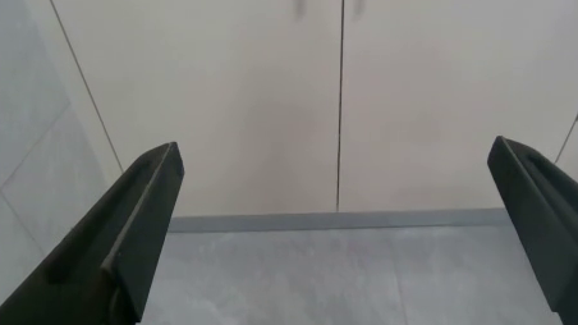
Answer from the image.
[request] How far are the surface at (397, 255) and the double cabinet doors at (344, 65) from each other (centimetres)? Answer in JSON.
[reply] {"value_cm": 49.5}
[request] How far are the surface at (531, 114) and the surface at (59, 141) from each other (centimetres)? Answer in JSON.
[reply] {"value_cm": 77.8}
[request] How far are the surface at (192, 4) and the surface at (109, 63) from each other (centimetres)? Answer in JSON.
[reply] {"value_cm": 17.0}
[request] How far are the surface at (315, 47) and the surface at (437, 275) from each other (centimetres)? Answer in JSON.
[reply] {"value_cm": 57.5}
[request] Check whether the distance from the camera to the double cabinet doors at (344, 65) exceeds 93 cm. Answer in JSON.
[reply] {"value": false}
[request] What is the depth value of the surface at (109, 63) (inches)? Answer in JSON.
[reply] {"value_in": 25.8}
